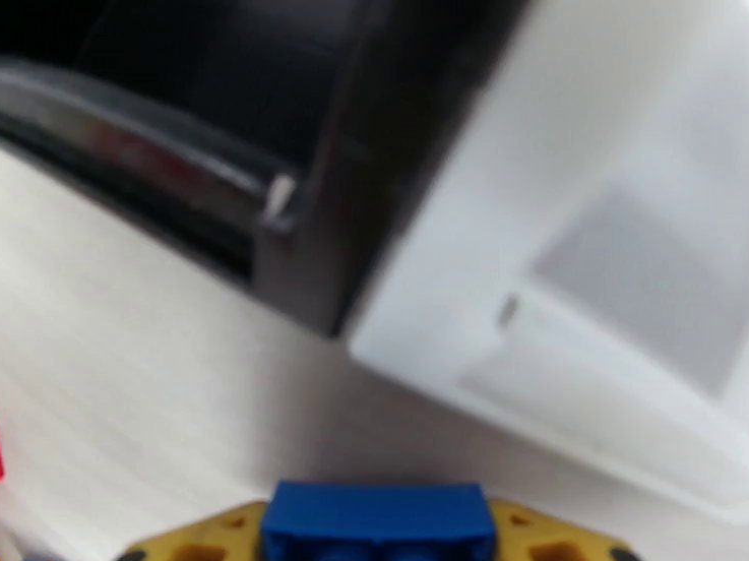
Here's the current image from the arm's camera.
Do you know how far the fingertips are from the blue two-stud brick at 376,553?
Roughly 0.8 centimetres.
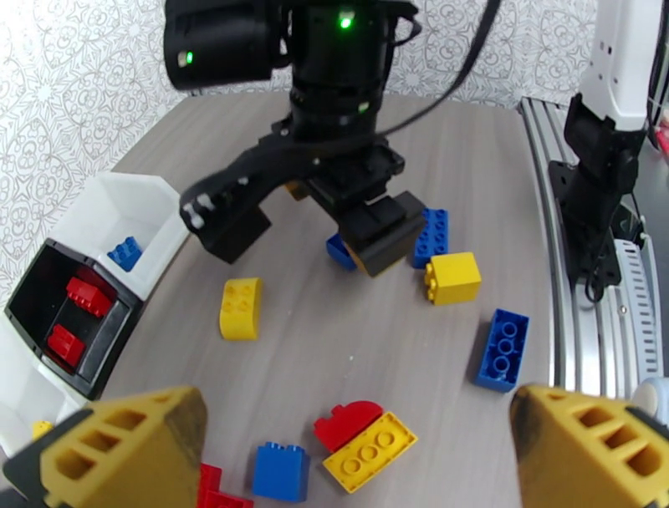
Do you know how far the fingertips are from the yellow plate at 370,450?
Roughly 16.1 centimetres.
